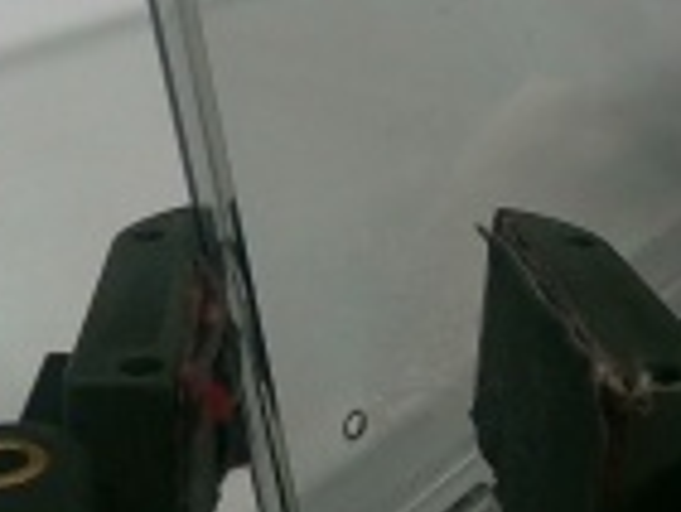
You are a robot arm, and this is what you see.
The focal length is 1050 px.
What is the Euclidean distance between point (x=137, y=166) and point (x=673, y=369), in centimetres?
Approximately 14.7 centimetres.

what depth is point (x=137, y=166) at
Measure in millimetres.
It's about 205 millimetres away.

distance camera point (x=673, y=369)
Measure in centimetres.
Close to 7.5 centimetres.

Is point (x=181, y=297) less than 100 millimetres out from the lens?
yes

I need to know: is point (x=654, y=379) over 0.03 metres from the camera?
yes

